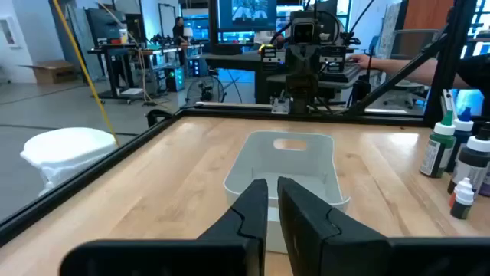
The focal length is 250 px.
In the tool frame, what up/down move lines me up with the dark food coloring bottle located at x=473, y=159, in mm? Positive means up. -91
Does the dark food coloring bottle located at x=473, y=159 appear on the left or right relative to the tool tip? right
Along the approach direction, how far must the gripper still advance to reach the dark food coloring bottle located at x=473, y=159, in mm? 228
